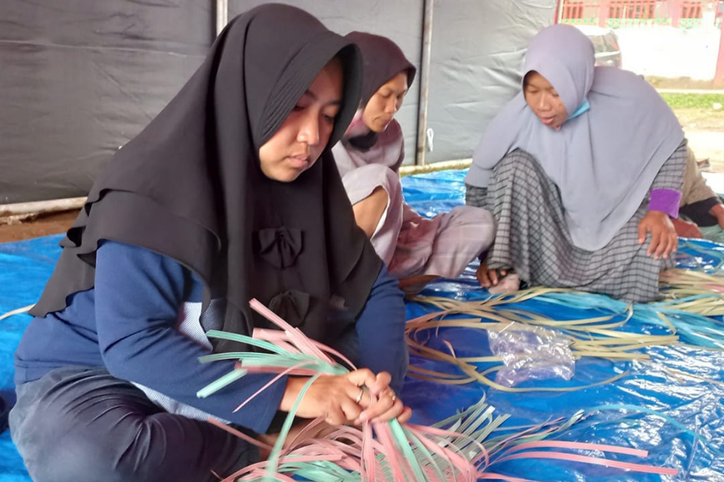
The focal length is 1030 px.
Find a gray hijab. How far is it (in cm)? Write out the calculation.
Position in the image: (587, 139)
Edges: (535, 38), (628, 218)
Span in the image = √((628 - 535)² + (218 - 38)²) = 203 px
Real span ≈ 63.1 cm
Distance from the camera = focal length × real span / span in the image = 1030 × 63.1 / 203 = 320.2 cm
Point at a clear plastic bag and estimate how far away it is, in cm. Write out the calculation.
Position in the image: (530, 354)
Edges: (490, 348), (574, 360)
Span in the image = √((574 - 490)² + (360 - 348)²) = 85 px
Real span ≈ 22.3 cm
Distance from the camera = focal length × real span / span in the image = 1030 × 22.3 / 85 = 270.2 cm
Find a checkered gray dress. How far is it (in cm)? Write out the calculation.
Position in the image: (550, 236)
Edges: (465, 201), (672, 266)
Span in the image = √((672 - 465)² + (266 - 201)²) = 217 px
Real span ≈ 66.6 cm
Distance from the camera = focal length × real span / span in the image = 1030 × 66.6 / 217 = 316.1 cm
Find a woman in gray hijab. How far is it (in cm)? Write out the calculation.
Position in the image: (581, 174)
Edges: (565, 27), (591, 289)
Span in the image = √((591 - 565)² + (289 - 27)²) = 263 px
Real span ≈ 81.9 cm
Distance from the camera = focal length × real span / span in the image = 1030 × 81.9 / 263 = 320.7 cm
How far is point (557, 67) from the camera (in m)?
3.061
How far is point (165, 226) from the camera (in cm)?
197.1
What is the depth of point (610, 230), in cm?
316.3
